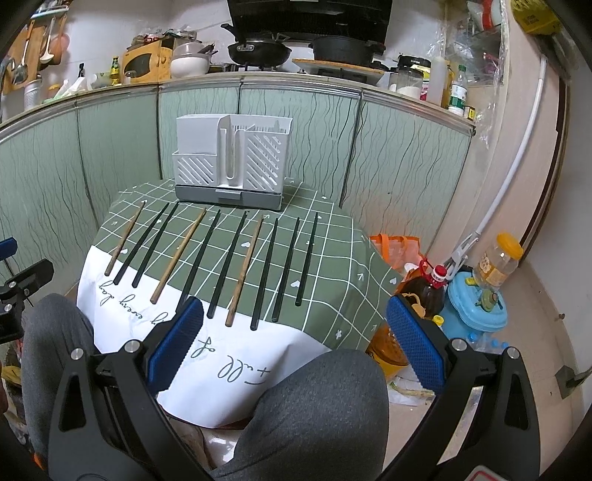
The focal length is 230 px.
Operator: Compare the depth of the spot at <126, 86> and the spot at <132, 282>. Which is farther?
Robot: spot at <126, 86>
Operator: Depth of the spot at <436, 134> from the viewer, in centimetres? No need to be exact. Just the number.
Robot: 63
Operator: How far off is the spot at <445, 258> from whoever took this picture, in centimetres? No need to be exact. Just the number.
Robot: 73
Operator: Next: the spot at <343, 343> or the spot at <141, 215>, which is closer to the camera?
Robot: spot at <343, 343>
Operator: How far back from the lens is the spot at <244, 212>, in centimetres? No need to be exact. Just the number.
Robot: 44
